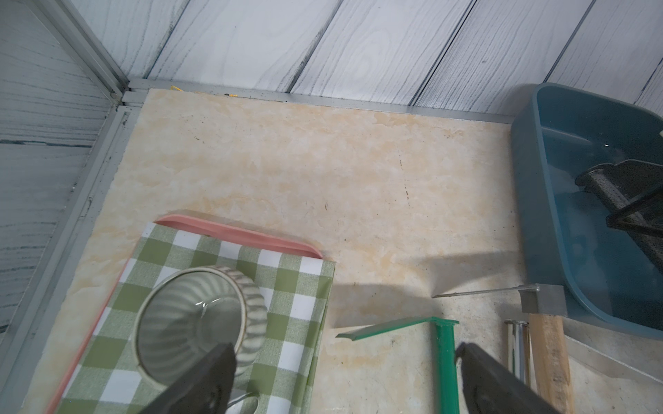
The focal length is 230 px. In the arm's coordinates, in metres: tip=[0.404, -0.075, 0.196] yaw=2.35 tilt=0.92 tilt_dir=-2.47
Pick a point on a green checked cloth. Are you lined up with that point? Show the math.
Green checked cloth: pixel (107, 387)
Going straight down, the gripper lands at: (317, 340)
Error right in the picture ≈ -0.194 m
Error up in the picture ≈ -0.034 m
Picture right, in the arm's axes = (cos(yaw), sin(yaw)) = (cos(2.35), sin(2.35)) = (-0.703, 0.711)
Picture up, in the arm's axes = (-sin(yaw), cos(yaw)) = (-0.711, -0.703)
Move = error right · picture right + error up · picture up = -0.194 · (-0.703, 0.711) + (-0.034) · (-0.711, -0.703) = (0.161, -0.114) m
Goal = tip + move = (0.404, -0.075) + (0.161, -0.114) = (0.565, -0.189) m
Length of the move = √(0.161² + (-0.114)²) = 0.197 m
Lined up (within 0.02 m)? 0.197 ≥ 0.02, so no
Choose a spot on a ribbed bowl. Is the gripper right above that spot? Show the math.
Ribbed bowl: pixel (203, 309)
Going straight down, the gripper lands at: (317, 340)
Error right in the picture ≈ -0.123 m
Error up in the picture ≈ 0.030 m
Picture right, in the arm's axes = (cos(yaw), sin(yaw)) = (cos(2.35), sin(2.35)) = (-0.703, 0.711)
Picture up, in the arm's axes = (-sin(yaw), cos(yaw)) = (-0.711, -0.703)
Move = error right · picture right + error up · picture up = -0.123 · (-0.703, 0.711) + 0.030 · (-0.711, -0.703) = (0.065, -0.109) m
Goal = tip + move = (0.404, -0.075) + (0.065, -0.109) = (0.469, -0.184) m
Length of the move = √(0.065² + (-0.109)²) = 0.127 m
Lined up (within 0.02 m)? 0.127 ≥ 0.02, so no
